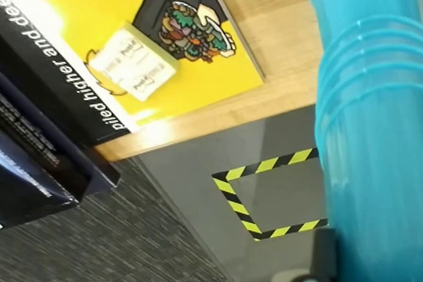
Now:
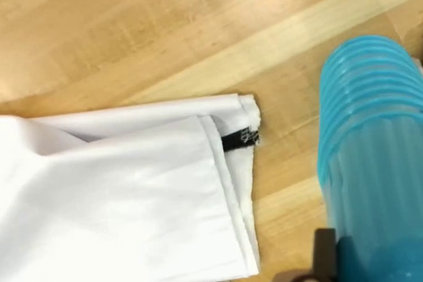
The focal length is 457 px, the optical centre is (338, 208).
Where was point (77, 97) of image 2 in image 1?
out of view
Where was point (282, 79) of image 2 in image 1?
out of view
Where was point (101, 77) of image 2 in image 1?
out of view
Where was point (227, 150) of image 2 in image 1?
out of view
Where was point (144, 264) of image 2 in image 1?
out of view
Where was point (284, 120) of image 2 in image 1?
out of view
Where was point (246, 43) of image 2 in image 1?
out of view
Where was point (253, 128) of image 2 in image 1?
out of view
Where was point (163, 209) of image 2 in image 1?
out of view
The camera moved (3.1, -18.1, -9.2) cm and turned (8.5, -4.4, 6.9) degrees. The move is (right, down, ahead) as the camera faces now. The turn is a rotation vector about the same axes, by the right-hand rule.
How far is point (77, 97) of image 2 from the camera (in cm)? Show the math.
Match in image 1: out of view, so can't triangulate
Depth by eye ≈ 34.1 cm
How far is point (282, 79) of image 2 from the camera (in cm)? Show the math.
Match in image 1: out of view, so can't triangulate
Depth by eye ≈ 34.8 cm
